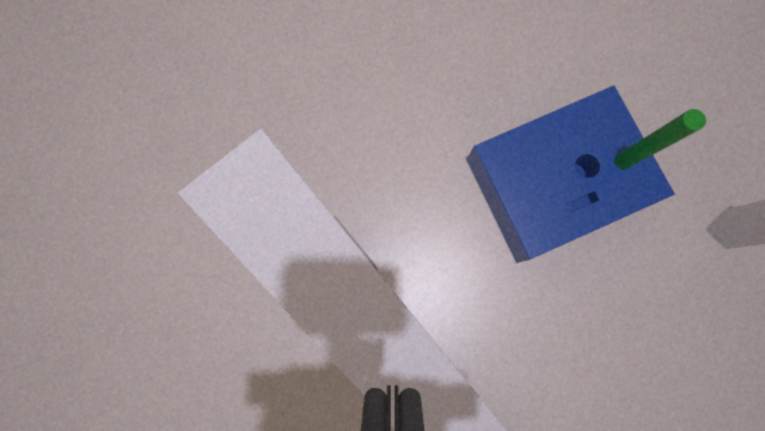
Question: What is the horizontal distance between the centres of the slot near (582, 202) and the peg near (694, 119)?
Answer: 4 cm

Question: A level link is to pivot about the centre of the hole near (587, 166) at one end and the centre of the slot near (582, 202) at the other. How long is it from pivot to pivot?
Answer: 2 cm

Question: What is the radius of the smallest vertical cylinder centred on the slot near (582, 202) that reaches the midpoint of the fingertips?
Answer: 14 cm

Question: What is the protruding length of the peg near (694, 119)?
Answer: 7 cm

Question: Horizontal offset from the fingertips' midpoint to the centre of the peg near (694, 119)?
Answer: 17 cm

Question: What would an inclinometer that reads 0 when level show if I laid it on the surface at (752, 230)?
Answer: 90°

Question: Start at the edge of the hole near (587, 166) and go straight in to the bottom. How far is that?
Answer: 2 cm

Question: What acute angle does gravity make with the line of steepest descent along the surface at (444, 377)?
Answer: 65°

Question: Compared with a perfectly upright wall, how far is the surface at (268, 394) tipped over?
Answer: 90°

